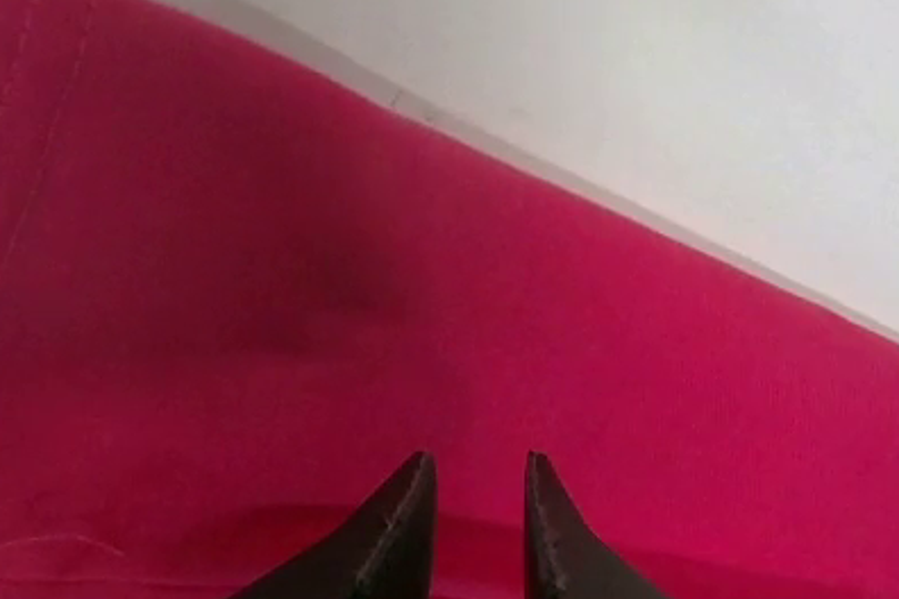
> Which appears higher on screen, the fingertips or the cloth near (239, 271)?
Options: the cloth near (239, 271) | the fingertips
the cloth near (239, 271)
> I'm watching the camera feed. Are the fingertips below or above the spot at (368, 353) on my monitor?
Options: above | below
below
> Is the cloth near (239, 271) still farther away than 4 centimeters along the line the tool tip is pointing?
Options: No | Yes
No
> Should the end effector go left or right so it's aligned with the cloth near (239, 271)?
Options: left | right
left
